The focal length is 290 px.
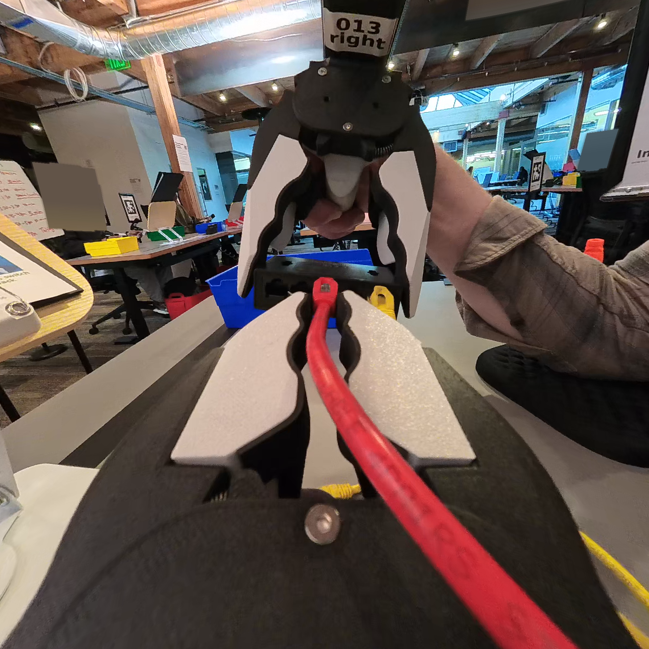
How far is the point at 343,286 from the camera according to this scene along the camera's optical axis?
159mm

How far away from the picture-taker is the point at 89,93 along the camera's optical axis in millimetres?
4920

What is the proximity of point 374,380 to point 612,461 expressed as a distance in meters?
0.289

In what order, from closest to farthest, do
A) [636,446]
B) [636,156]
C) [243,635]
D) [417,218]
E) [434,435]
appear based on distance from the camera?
[243,635], [434,435], [417,218], [636,446], [636,156]

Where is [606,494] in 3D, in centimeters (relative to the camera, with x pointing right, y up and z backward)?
(20.8, -12.5, -21.8)

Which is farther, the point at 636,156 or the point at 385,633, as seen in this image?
the point at 636,156

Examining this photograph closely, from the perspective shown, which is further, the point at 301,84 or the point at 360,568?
the point at 301,84

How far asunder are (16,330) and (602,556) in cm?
39.5

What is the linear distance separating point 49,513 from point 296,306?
30.7cm

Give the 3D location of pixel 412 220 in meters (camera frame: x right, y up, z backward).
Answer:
(0.052, 0.063, -0.172)

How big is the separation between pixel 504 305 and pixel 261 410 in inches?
11.49

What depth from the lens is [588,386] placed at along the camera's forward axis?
29.5cm

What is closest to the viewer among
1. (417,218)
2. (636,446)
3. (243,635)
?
(243,635)

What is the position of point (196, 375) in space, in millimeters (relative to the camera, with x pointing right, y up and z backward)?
(-36, -14, -83)

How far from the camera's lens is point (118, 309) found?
2.744 m

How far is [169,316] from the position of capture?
2.673 m

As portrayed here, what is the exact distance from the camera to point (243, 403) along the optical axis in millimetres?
75

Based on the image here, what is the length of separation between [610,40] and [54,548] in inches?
318.51

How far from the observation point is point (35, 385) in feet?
6.485

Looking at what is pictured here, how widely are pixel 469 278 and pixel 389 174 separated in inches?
6.15

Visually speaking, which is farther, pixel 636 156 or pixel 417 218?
pixel 636 156

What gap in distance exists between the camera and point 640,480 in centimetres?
22.4

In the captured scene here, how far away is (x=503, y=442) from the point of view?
0.217 feet
